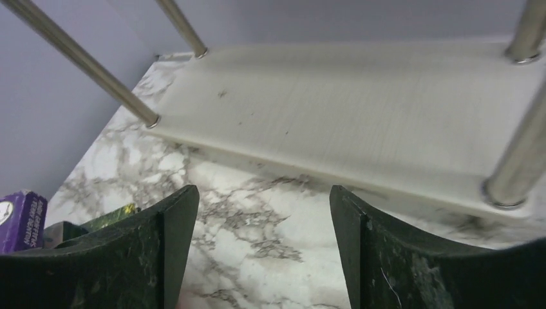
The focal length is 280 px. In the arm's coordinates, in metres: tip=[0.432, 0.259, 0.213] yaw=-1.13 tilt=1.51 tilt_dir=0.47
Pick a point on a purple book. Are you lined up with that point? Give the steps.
Purple book: at (23, 206)
Going straight down, the gripper lands at: (320, 257)
Error right in the image ~ -0.178 m
Error up in the image ~ 0.016 m
Image right, in the arm's axes = (cos(yaw), sin(yaw)) = (cos(-1.13), sin(-1.13)) = (0.427, -0.904)
Image up, in the arm's axes = (-sin(yaw), cos(yaw)) = (0.904, 0.427)
Move = error right * image right + error up * image up = -0.178 * (0.427, -0.904) + 0.016 * (0.904, 0.427) = (-0.062, 0.168) m
Goal = tip + move = (0.432, 0.259) + (-0.062, 0.168) = (0.370, 0.427) m
Distance to move = sqrt((-0.062)**2 + 0.168**2) = 0.179 m
Lined up (within 0.02 m)? 0.179 >= 0.02, so no
